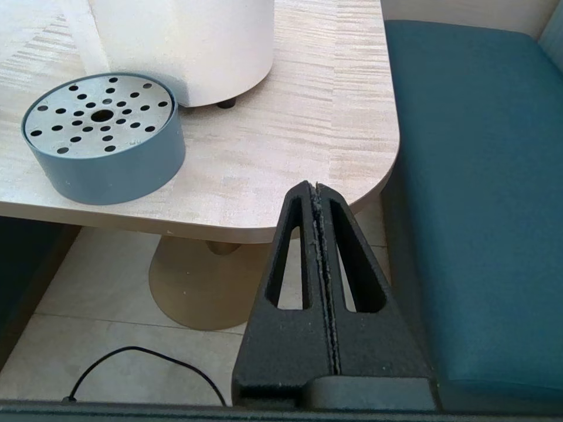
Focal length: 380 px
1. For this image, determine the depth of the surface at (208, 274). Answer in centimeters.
108.6cm
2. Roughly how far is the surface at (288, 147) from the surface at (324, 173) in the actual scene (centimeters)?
4.6cm
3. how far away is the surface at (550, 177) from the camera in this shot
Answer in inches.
29.8in
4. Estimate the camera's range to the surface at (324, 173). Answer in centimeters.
33.5cm
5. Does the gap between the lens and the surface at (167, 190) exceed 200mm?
Yes
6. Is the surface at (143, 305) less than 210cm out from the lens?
Yes
